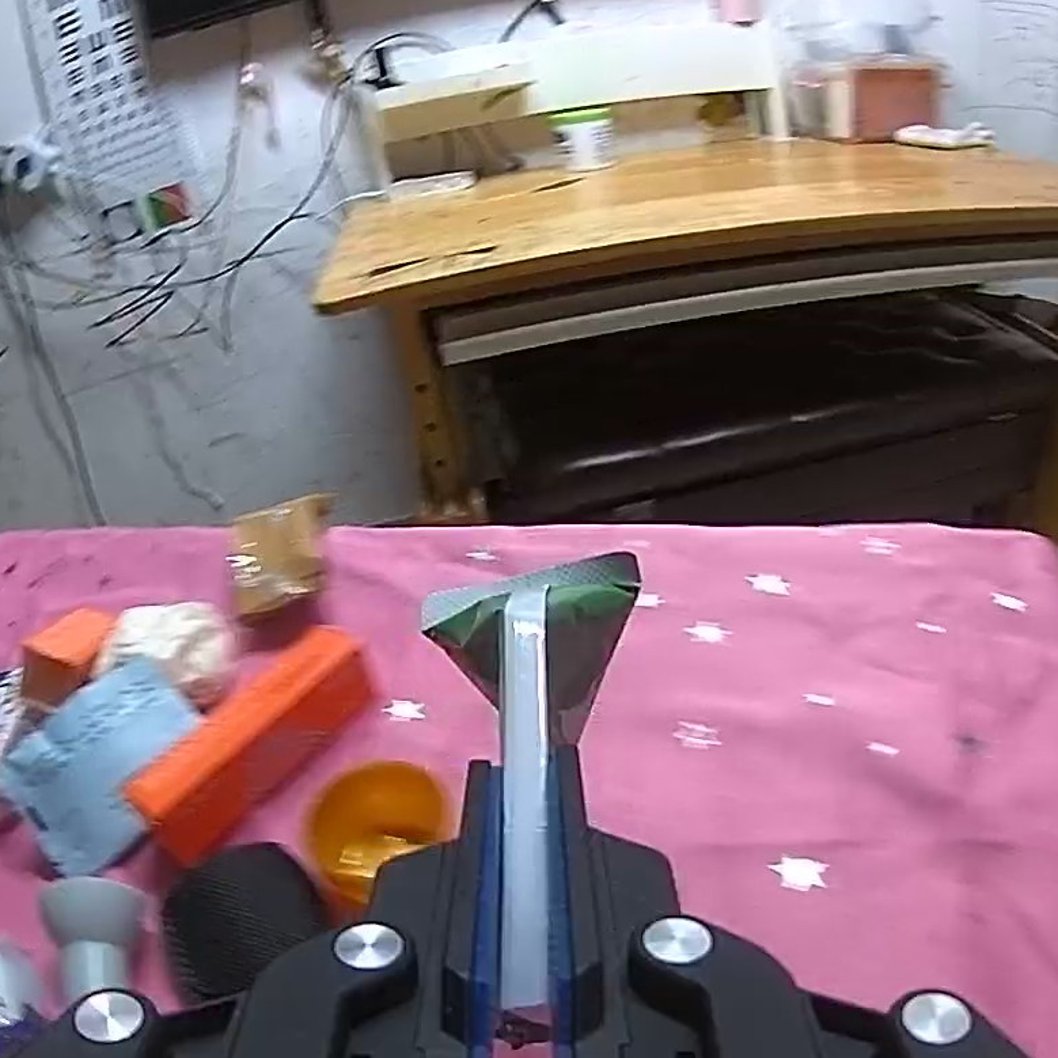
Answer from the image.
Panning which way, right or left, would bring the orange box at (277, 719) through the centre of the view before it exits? left
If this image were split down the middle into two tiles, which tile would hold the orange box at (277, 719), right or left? left
